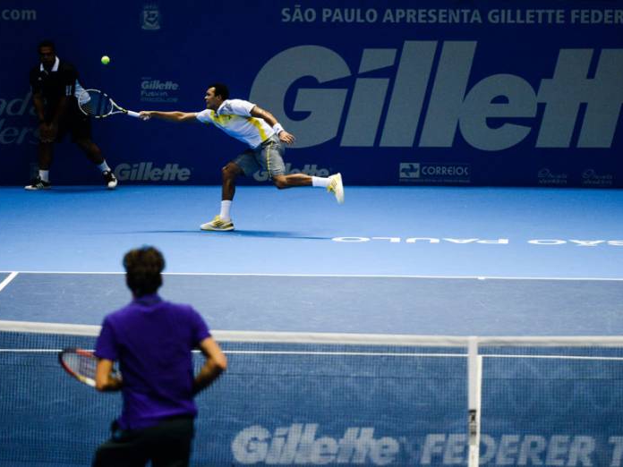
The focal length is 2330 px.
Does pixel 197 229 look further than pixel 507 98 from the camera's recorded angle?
No

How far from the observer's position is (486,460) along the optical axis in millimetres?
11907

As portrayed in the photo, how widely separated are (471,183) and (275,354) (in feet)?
75.5

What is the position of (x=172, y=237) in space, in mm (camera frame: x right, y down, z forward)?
(-1654, 48, 27702)

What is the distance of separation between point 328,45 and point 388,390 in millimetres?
24775

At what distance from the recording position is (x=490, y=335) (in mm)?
18005

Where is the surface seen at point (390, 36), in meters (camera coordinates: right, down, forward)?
(1.25, -3.11, 36.71)

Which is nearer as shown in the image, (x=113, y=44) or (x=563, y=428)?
(x=563, y=428)

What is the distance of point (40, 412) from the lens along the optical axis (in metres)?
13.0

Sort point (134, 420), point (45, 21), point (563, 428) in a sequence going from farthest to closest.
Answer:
point (45, 21)
point (563, 428)
point (134, 420)

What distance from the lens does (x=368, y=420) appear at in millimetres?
12139

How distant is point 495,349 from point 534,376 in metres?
1.70

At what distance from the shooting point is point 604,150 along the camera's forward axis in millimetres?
37307

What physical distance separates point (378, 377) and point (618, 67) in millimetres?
24718

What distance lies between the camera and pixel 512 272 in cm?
2350

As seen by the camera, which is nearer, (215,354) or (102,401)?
(215,354)

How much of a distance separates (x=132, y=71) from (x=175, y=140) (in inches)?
60.0

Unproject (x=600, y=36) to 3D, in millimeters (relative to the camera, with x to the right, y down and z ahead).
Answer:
(4521, -3091, 36465)

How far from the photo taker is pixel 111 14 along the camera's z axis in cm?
3675

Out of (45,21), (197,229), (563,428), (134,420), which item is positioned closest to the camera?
(134,420)

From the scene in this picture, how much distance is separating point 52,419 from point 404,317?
6.54 m

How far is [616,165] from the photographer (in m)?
37.5

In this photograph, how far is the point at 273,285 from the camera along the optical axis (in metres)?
21.8
